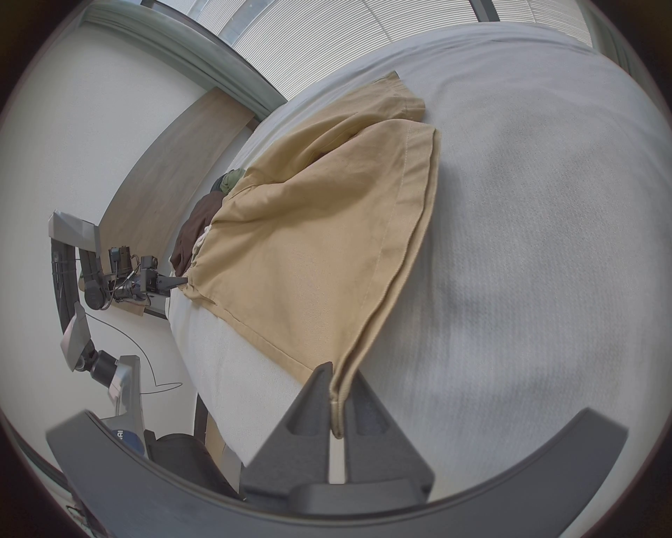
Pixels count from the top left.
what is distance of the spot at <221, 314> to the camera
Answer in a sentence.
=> The camera is 0.227 m from the spot at <221, 314>.
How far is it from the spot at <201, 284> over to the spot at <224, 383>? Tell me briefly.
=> Roughly 0.181 m in a straight line.
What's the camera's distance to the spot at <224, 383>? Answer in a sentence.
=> The camera is 0.182 m from the spot at <224, 383>.
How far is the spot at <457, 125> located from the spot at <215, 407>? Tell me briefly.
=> Somewhere around 0.419 m.
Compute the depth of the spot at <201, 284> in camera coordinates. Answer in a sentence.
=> I'd say 0.279 m.
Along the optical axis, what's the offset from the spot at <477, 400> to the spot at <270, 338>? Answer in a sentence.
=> The gap is 0.092 m.
